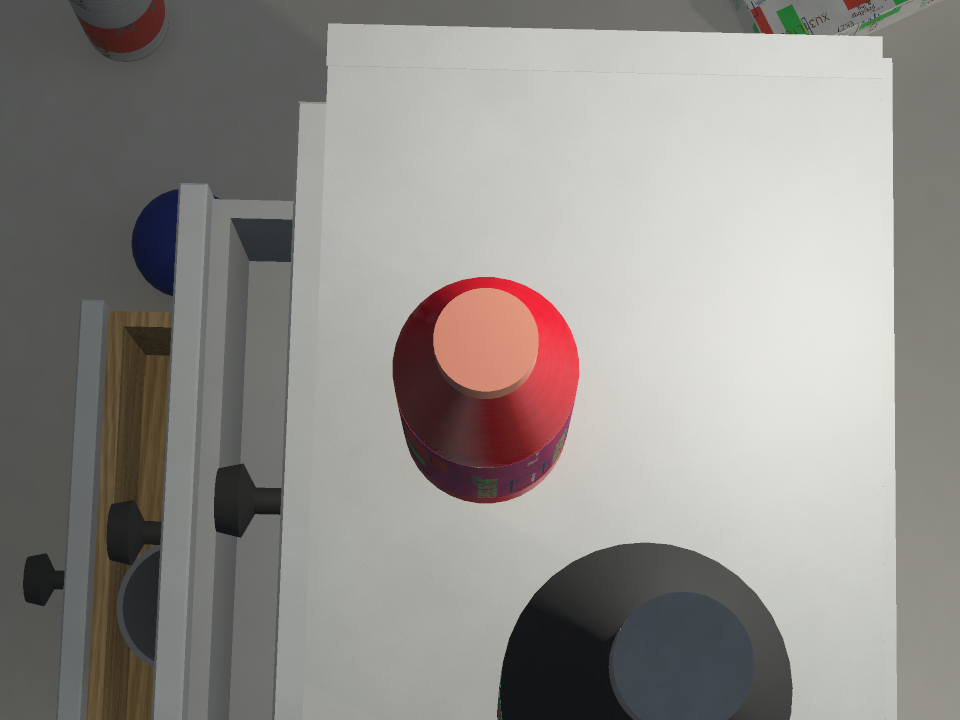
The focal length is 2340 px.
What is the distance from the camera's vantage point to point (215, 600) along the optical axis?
964 mm

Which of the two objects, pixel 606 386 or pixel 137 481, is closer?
pixel 606 386

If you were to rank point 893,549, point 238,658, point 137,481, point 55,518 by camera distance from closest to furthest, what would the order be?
1. point 893,549
2. point 238,658
3. point 137,481
4. point 55,518

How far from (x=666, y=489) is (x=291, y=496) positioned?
132 mm

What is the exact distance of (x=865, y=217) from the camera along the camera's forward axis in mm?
823

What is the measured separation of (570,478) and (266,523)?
0.268m

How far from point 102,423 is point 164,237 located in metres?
0.206

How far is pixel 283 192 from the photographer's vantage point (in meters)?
1.459

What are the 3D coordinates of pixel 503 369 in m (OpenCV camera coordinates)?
(0.007, 0.003, 0.663)

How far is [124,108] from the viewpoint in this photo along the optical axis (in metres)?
1.469

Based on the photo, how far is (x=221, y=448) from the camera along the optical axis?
0.972 metres

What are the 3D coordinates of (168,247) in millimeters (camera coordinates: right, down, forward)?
(-185, -67, 1386)

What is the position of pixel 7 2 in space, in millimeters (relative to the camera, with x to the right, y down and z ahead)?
(-299, -226, 1482)

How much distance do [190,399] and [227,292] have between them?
0.054 metres

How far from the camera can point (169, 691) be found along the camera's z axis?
3.049 feet

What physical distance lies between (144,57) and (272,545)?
0.524 meters

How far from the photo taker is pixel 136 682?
49.83 inches

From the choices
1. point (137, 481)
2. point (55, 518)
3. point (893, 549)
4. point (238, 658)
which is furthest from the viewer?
point (55, 518)

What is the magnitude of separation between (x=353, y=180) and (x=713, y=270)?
131 mm

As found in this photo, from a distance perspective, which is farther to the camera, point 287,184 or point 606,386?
point 287,184

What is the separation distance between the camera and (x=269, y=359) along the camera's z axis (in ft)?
3.461

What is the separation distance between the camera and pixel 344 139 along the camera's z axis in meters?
0.829

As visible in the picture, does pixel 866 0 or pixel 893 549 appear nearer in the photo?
pixel 893 549
